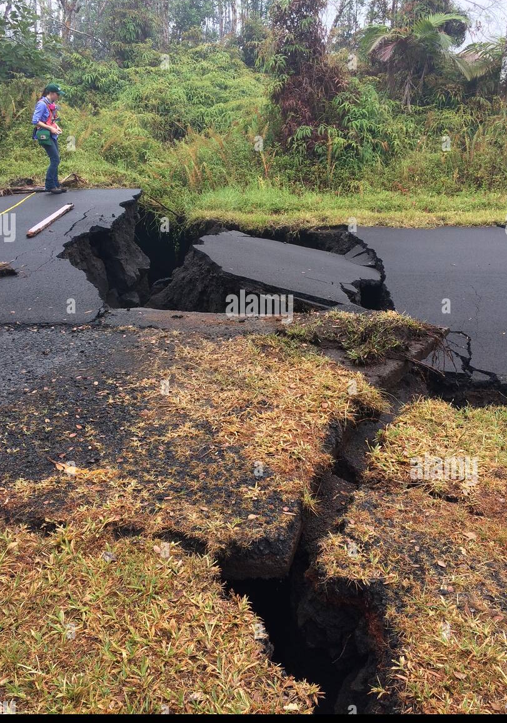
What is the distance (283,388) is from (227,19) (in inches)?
993

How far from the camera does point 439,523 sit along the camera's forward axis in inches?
124

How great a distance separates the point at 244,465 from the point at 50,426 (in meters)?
1.29

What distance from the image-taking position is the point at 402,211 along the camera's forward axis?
969cm

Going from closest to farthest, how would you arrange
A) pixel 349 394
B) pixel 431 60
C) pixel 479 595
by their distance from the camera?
1. pixel 479 595
2. pixel 349 394
3. pixel 431 60

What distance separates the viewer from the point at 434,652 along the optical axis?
2.40 metres

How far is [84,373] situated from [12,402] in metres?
0.57

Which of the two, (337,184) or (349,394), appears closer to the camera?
(349,394)

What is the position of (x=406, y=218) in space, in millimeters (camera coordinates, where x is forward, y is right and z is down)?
(9199, 2481, -2318)

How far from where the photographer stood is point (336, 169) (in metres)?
11.1

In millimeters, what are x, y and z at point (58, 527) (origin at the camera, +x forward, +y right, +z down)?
(2833, -944, 800)

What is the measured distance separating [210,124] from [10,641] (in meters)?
13.5

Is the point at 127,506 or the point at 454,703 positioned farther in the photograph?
the point at 127,506

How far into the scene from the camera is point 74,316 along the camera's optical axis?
5.41 metres

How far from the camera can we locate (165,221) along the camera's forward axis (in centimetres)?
927

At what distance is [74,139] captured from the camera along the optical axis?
12862 mm

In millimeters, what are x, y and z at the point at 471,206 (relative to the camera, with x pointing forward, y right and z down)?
(9963, 3837, -2736)

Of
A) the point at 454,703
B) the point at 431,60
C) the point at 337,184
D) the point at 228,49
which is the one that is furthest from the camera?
the point at 228,49

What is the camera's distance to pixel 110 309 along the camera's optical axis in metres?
5.57

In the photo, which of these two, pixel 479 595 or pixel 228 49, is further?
pixel 228 49

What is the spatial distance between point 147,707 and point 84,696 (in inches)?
9.1

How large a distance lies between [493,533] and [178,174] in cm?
956

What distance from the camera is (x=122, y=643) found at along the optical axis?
7.66 feet
